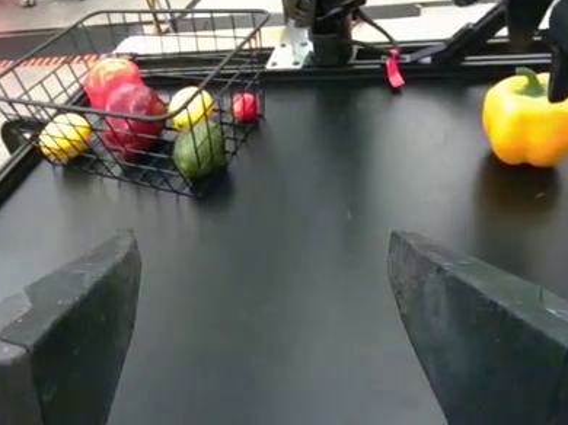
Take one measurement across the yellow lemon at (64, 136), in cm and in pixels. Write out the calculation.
Real size ≈ 5.3 cm
Opposite edges: (50, 122), (79, 151)
Size in pixels = √((79 - 50)² + (151 - 122)²) = 41 px
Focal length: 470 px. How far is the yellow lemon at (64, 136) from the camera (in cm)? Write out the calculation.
Depth = focal length · real size / size in pixels = 470 · 5.3 / 41 = 60.8 cm
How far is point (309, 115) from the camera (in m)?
0.57
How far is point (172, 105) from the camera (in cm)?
56.8
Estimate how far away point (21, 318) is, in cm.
6.5
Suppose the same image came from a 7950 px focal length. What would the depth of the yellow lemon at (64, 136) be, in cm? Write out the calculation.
Depth = focal length · real size / size in pixels = 7950 · 5.3 / 41 = 1027.7 cm
